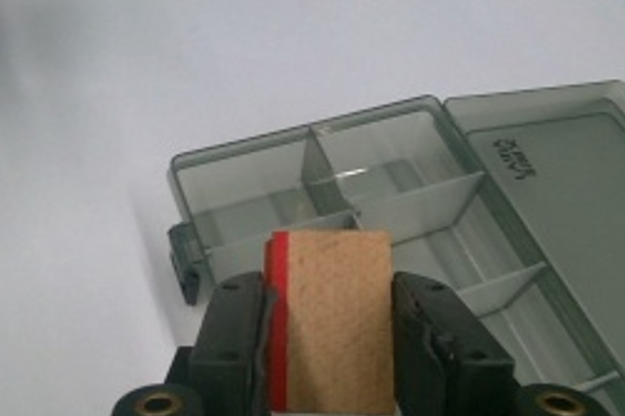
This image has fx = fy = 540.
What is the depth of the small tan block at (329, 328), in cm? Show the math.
True size ≈ 3.0 cm
Opposite edges: (329, 230), (329, 412)
Apparent size = 412 - 230 = 182 px
Depth = focal length * true size / apparent size = 540 * 3.0 / 182 = 8.9 cm
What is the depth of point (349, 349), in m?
0.088
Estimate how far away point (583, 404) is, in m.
0.068
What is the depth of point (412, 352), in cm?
8.3
